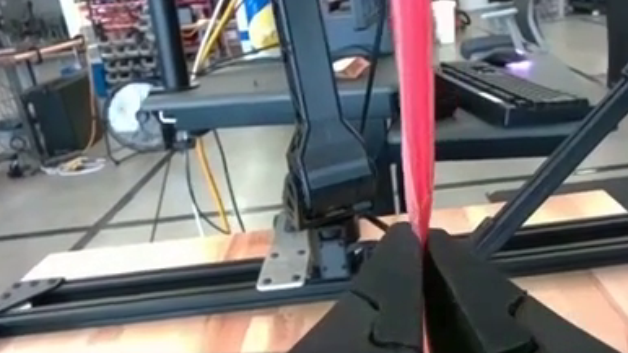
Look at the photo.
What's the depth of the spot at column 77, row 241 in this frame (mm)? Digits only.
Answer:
2865
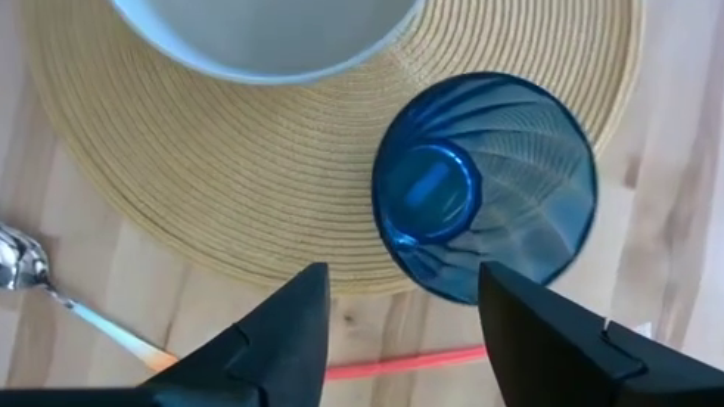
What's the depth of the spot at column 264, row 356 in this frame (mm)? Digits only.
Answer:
65
